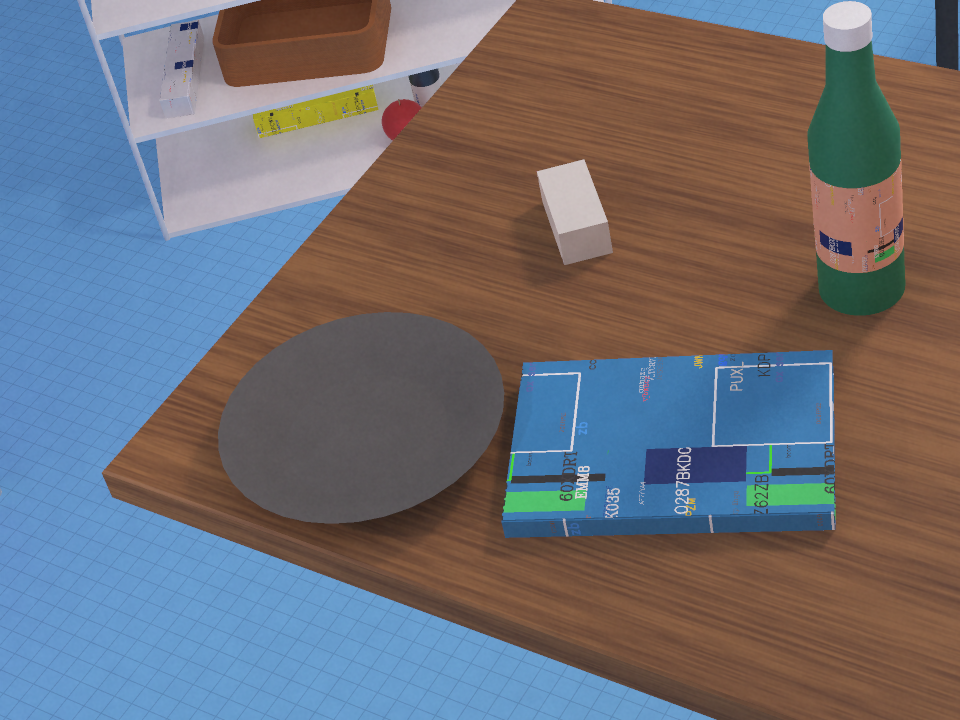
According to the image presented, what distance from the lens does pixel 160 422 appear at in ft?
4.796

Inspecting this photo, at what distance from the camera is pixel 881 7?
3129mm

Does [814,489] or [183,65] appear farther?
[183,65]

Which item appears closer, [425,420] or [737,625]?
[737,625]

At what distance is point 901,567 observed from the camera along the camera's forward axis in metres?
1.257

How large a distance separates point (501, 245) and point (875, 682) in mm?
485

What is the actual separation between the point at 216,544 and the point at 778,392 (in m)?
1.333

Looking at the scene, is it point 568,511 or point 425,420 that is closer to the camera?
point 568,511

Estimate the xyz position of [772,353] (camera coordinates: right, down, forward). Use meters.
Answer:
(0.198, -0.004, 1.384)

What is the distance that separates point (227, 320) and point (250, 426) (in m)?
1.461

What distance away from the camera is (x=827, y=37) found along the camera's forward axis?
4.218 feet

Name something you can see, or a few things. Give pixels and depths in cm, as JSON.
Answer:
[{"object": "bottle", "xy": [855, 173], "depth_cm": 133.2}, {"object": "block", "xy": [574, 212], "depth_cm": 150.3}]

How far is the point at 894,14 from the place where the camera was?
311.1 cm

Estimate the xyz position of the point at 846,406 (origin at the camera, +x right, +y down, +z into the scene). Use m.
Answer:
(0.243, 0.031, 1.360)

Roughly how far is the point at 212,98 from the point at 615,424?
1.688m

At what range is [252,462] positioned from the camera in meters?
1.396

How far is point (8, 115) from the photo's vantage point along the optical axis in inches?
130.67

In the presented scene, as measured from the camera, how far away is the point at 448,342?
144.2 centimetres
